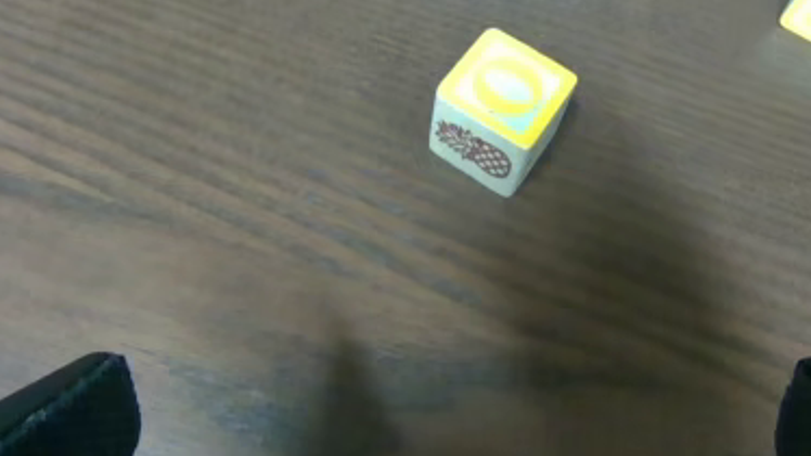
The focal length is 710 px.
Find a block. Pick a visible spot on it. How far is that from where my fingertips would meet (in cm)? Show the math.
Where the fingertips would meet: pixel (445, 393), depth ≈ 9.5 cm
Block: pixel (506, 87), depth ≈ 19.2 cm
Ahead = object depth - fingertip depth = 19.2 - 9.5 = 9.7 cm
Right of the fingertips ≈ 1.6 cm
Down from the fingertips ≈ -4.9 cm
Straight-line distance = sqrt(ahead^2 + right^2 + down^2) = sqrt(9.7^2 + 1.6^2 + (-4.9)^2) = 11.0 cm
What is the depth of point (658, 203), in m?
0.214
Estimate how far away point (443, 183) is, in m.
0.210
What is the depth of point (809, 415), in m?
0.087
